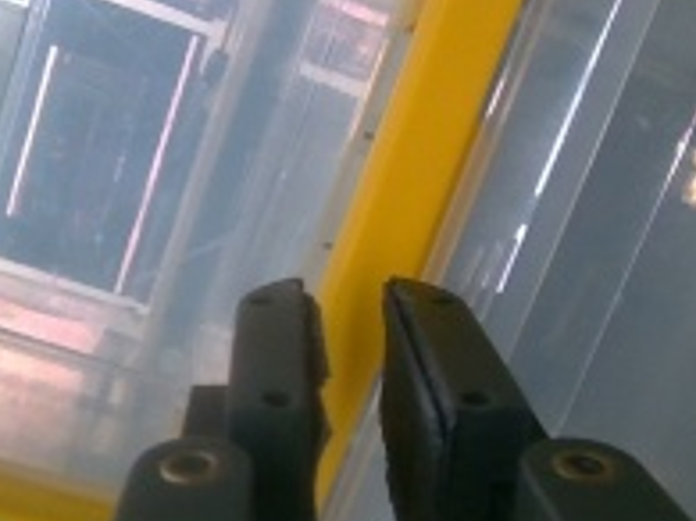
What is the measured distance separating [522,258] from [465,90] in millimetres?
27

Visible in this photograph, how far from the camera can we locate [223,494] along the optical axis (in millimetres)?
59

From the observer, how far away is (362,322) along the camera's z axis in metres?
0.105

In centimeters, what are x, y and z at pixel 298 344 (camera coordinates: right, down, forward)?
(-0.6, 0.9, 8.2)

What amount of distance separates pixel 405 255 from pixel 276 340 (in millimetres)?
33

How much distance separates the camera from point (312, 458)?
0.071 m

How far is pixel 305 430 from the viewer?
0.070 m

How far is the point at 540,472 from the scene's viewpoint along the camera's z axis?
66mm

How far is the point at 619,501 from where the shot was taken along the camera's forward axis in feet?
0.204

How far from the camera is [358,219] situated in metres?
0.117

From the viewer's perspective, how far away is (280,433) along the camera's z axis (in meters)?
0.070

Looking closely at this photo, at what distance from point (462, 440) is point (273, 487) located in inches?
0.71

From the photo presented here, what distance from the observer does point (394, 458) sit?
0.294 feet

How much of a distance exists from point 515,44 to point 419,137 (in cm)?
1.9

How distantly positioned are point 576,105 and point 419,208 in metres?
0.027

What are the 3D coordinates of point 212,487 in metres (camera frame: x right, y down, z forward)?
(-0.011, 0.018, 0.060)

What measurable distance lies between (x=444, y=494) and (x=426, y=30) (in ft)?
0.221

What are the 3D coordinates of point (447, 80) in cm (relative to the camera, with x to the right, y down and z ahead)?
(1.4, -2.6, 11.5)
